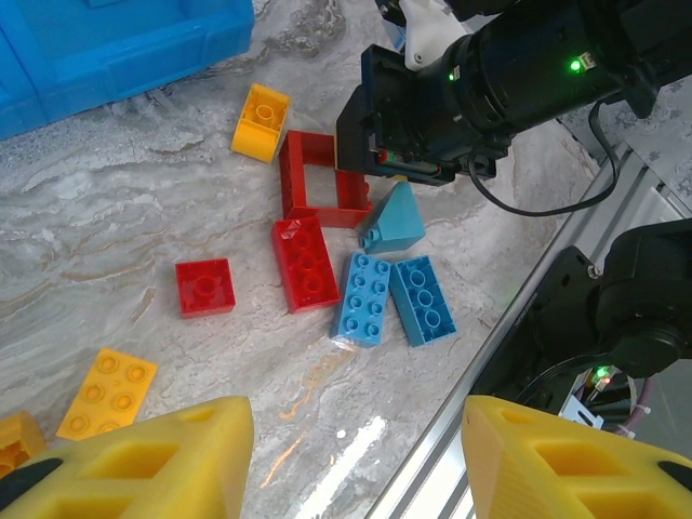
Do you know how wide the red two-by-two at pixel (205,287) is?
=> 0.031 meters
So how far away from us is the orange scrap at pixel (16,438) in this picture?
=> 0.194 meters
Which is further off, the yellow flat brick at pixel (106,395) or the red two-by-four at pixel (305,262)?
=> The red two-by-four
